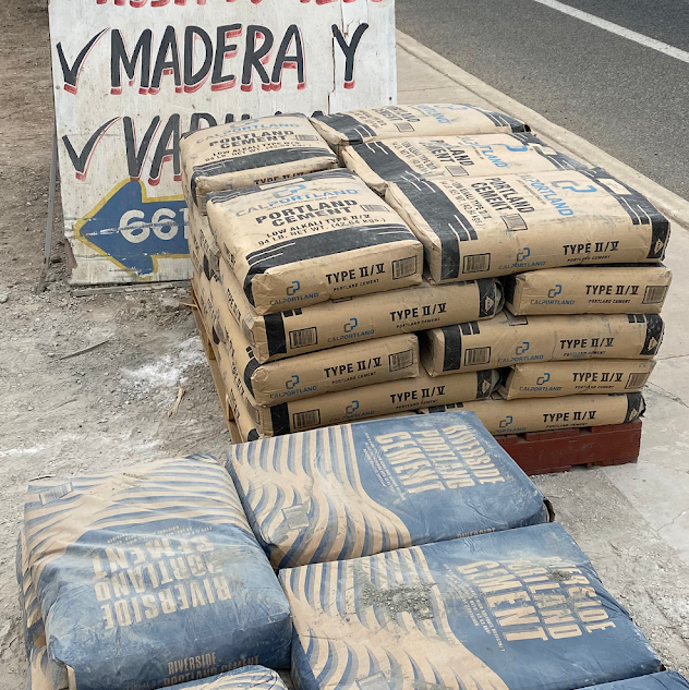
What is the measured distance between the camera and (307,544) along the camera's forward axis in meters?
2.57

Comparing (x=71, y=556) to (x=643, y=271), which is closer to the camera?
(x=71, y=556)

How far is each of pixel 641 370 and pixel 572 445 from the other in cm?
35

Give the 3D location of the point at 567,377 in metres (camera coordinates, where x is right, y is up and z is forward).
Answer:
(0.76, -0.11, 3.53)

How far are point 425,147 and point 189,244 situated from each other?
132 centimetres

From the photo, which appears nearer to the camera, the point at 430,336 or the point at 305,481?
the point at 305,481

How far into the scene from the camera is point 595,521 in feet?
11.3

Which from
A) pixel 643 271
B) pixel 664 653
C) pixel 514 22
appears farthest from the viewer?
pixel 514 22

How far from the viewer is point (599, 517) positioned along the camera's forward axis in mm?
3470

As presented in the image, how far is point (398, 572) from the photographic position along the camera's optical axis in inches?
95.8

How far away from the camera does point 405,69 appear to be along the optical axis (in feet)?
27.0

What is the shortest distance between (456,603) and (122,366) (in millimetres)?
2392

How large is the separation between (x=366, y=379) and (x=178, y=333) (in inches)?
59.8

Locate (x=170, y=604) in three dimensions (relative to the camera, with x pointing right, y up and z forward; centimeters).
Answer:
(-38, -56, 224)

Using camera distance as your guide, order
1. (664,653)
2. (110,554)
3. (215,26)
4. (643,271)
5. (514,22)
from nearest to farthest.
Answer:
(110,554), (664,653), (643,271), (215,26), (514,22)

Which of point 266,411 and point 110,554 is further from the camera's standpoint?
point 266,411

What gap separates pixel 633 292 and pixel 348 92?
7.06ft

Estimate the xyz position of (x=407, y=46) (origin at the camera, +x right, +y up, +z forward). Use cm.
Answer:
(55, 262, 897)

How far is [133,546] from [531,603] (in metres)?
0.93

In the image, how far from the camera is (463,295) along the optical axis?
333 cm

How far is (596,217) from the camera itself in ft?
10.9

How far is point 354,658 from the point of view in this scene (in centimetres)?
221

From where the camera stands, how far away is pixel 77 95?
4671mm
